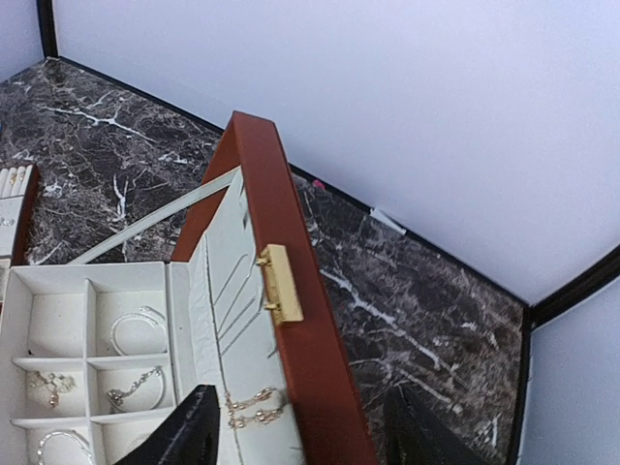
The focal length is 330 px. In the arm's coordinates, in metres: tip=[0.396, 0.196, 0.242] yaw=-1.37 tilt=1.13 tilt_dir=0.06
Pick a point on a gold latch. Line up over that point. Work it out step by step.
Gold latch: at (283, 302)
Going straight down, the gripper lands at: (291, 407)
Offset right in the image ≈ -0.006 m
Offset up in the image ≈ 0.038 m
Image right, in the arm's axes = (cos(yaw), sin(yaw)) = (cos(-1.37), sin(-1.37)) = (0.199, -0.980)
Image up, in the arm's axes = (-sin(yaw), cos(yaw)) = (0.980, 0.199)
Move = offset right × image right + offset up × image up = -0.006 × (0.199, -0.980) + 0.038 × (0.980, 0.199) = (0.036, 0.013) m
Goal = tip + move = (0.396, 0.196) + (0.036, 0.013) = (0.432, 0.209) m
Length of the move = √(0.036² + 0.013²) = 0.038 m
Lined up before the move (within 0.02 m)? 0.038 ≥ 0.02, so no
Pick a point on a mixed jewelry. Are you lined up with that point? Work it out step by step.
Mixed jewelry: at (56, 383)
Going straight down, the gripper lands at: (291, 407)
Offset right in the image ≈ -0.179 m
Offset up in the image ≈ 0.015 m
Image right, in the arm's axes = (cos(yaw), sin(yaw)) = (cos(-1.37), sin(-1.37)) = (0.199, -0.980)
Image up, in the arm's axes = (-sin(yaw), cos(yaw)) = (0.980, 0.199)
Move = offset right × image right + offset up × image up = -0.179 × (0.199, -0.980) + 0.015 × (0.980, 0.199) = (-0.021, 0.178) m
Goal = tip + move = (0.396, 0.196) + (-0.021, 0.178) = (0.375, 0.374) m
Length of the move = √((-0.021)² + 0.178²) = 0.179 m
Lined up (within 0.02 m)? 0.179 ≥ 0.02, so no
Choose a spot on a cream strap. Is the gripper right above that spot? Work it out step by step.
Cream strap: at (220, 183)
Going straight down, the gripper lands at: (291, 407)
Offset right in the image ≈ -0.041 m
Offset up in the image ≈ 0.145 m
Image right, in the arm's axes = (cos(yaw), sin(yaw)) = (cos(-1.37), sin(-1.37)) = (0.199, -0.980)
Image up, in the arm's axes = (-sin(yaw), cos(yaw)) = (0.980, 0.199)
Move = offset right × image right + offset up × image up = -0.041 × (0.199, -0.980) + 0.145 × (0.980, 0.199) = (0.134, 0.069) m
Goal = tip + move = (0.396, 0.196) + (0.134, 0.069) = (0.530, 0.265) m
Length of the move = √(0.134² + 0.069²) = 0.151 m
Lined up (within 0.02 m)? 0.151 ≥ 0.02, so no
